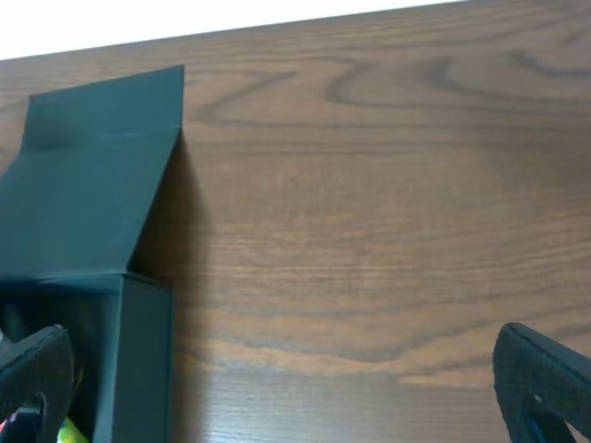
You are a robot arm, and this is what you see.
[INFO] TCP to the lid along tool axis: 261 millimetres
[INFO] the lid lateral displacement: left: 197 millimetres
